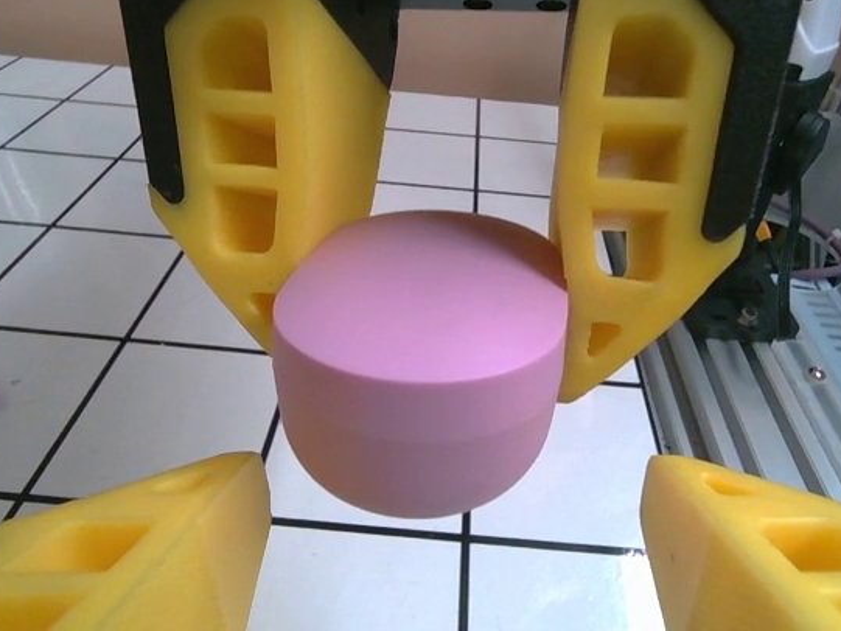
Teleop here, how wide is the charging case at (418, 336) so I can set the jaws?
3.6 cm
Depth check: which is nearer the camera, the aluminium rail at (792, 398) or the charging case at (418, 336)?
The charging case
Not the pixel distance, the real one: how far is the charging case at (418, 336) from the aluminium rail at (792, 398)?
35.2 cm
